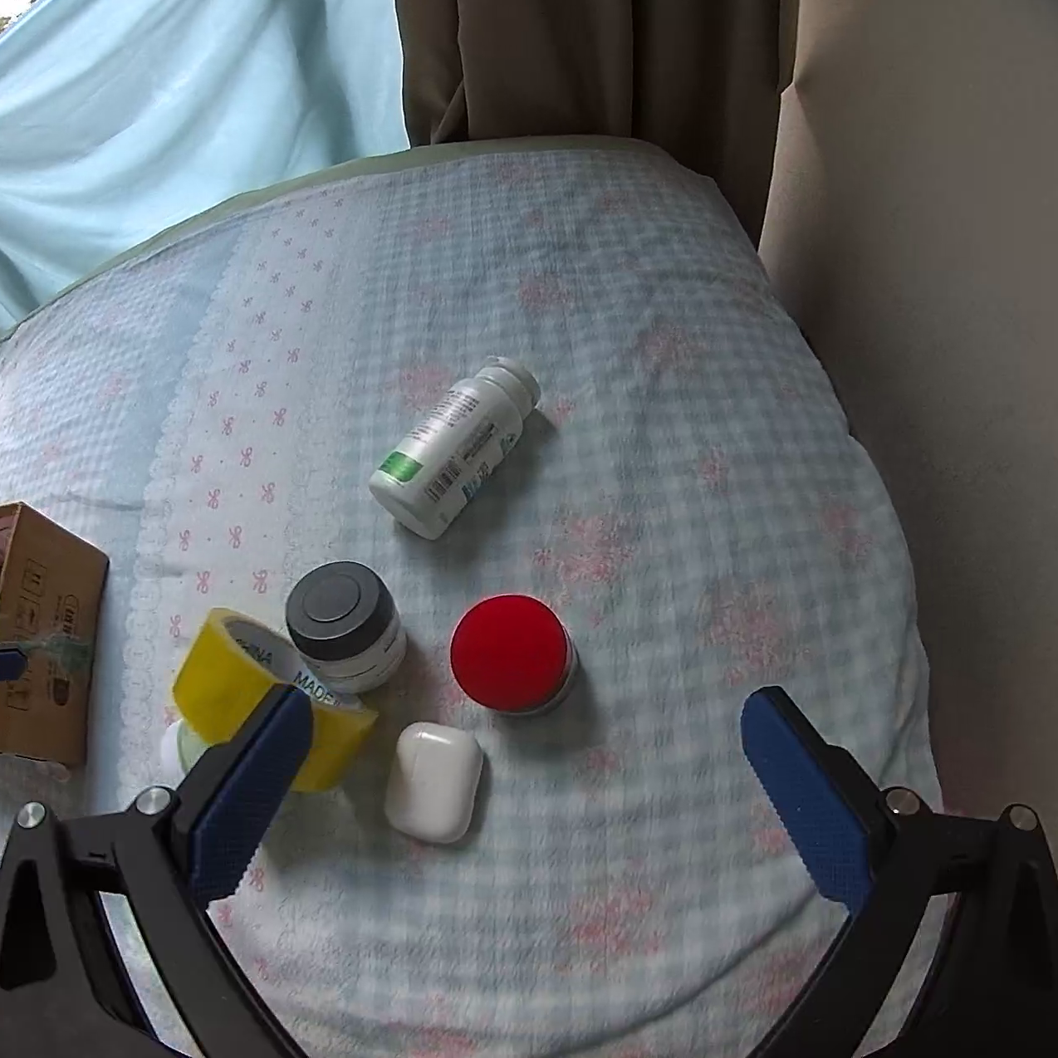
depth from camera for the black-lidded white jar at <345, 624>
8.6 inches
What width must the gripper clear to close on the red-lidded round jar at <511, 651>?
2.2 inches
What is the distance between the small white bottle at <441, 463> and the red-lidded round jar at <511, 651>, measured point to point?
4.0 inches
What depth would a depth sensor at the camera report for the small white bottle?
10.1 inches
